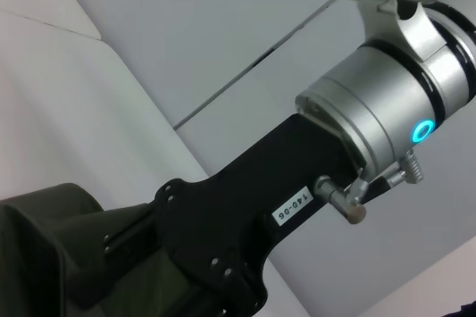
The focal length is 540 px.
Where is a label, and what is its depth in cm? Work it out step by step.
Position in the image: (298, 201)
Endpoints: (275, 220), (309, 193)
Size in the image = sqrt((309 - 275)**2 + (220 - 193)**2) = 43 px
Actual size ~ 2.2 cm
Depth = focal length * actual size / size in the image = 540 * 2.2 / 43 = 27.6 cm
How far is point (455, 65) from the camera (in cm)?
27.5
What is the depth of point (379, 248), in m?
0.773
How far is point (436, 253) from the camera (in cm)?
75.7
